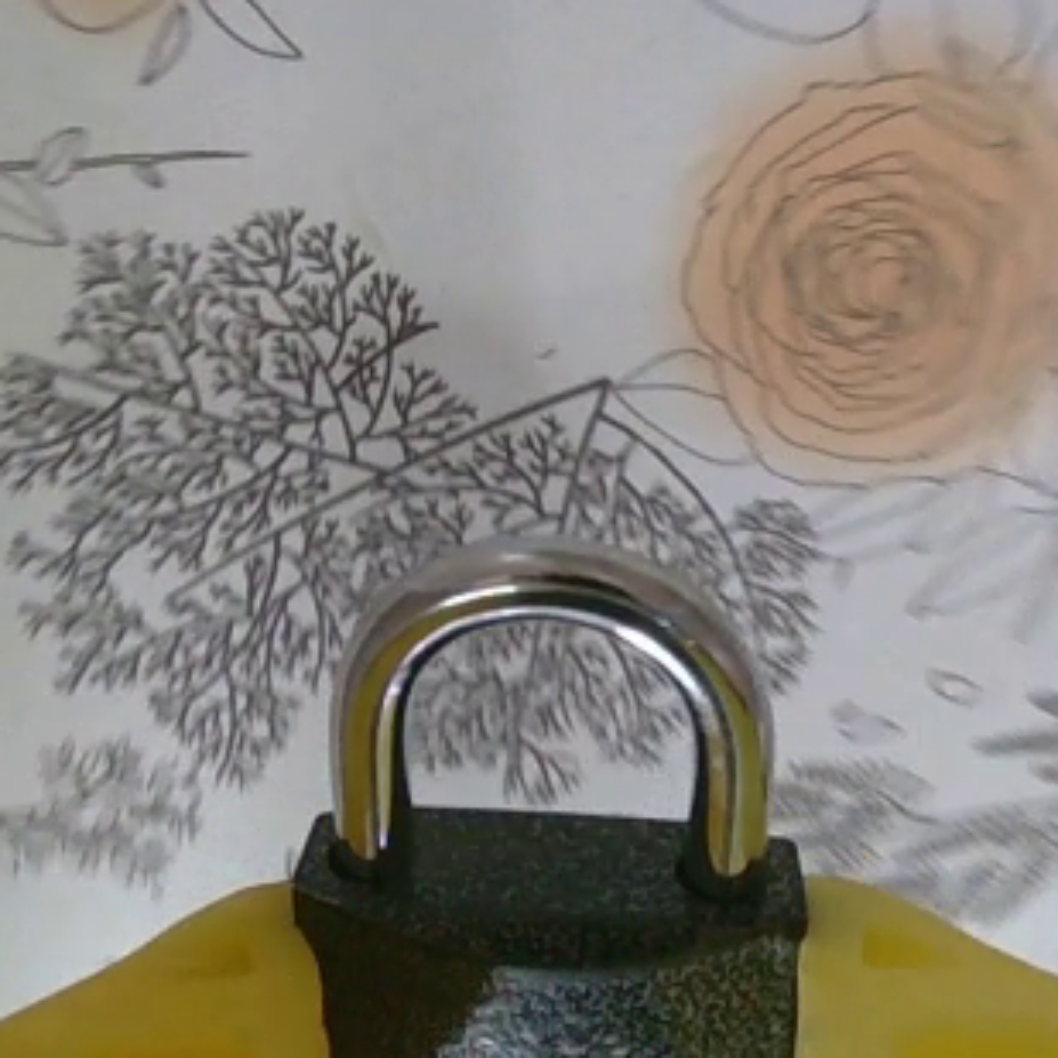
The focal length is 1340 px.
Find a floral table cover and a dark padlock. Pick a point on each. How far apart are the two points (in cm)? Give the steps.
Floral table cover: pixel (111, 152), depth: about 12.2 cm
Dark padlock: pixel (552, 987), depth: about 8.0 cm
Offset in the image plane: about 7.3 cm
Depth offset = 12.2 - 8.0 = 4.2 cm
Distance = sqrt(offset in the image plane^2 + depth offset^2) = sqrt(7.3^2 + 4.2^2) = 8.4 cm
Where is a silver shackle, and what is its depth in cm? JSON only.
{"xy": [501, 580], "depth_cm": 8.1}
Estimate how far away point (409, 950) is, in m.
0.08
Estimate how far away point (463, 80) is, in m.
0.12
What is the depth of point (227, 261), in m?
0.13
